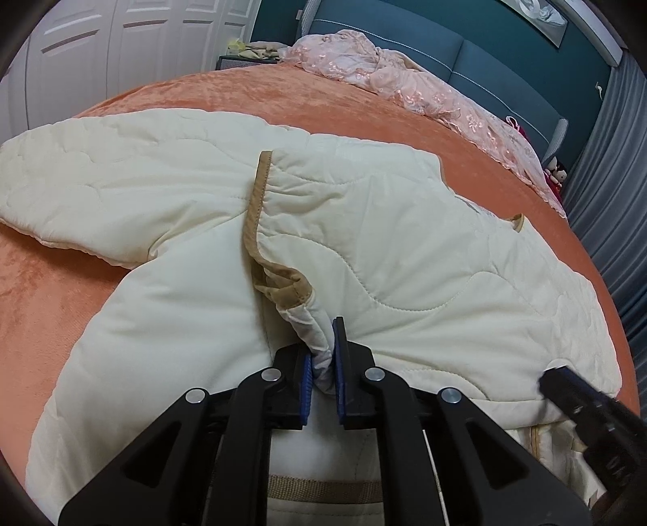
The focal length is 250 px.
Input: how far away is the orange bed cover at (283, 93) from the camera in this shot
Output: 16.8 inches.
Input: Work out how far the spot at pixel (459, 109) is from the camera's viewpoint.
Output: 34.0 inches.
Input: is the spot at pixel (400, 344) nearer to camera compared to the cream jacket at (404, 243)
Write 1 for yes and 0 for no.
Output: 1
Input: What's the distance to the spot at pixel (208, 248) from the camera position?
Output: 4.0 inches.
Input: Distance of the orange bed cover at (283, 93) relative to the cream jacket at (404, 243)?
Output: 18.4 inches.
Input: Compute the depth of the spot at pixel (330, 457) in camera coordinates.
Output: 3.0 inches.
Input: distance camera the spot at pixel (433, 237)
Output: 5.8 inches.
